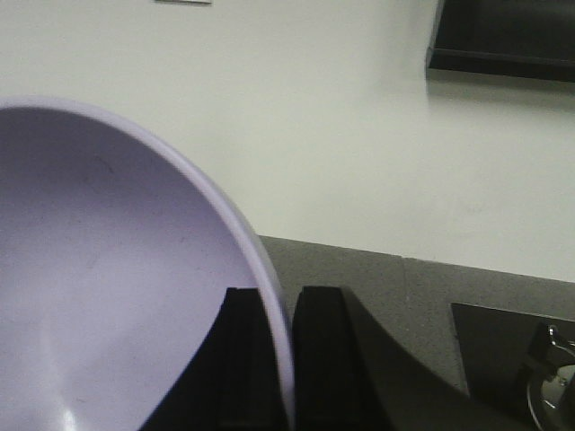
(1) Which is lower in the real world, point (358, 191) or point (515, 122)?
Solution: point (358, 191)
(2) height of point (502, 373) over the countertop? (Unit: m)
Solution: 0.000 m
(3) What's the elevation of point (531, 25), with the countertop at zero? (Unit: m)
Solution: 0.356 m
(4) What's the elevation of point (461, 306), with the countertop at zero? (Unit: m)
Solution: 0.000 m
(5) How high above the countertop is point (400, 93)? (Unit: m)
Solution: 0.257 m
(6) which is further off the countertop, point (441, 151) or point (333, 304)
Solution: point (333, 304)
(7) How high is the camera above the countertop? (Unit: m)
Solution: 0.389 m
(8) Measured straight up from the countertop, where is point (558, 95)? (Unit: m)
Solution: 0.273 m
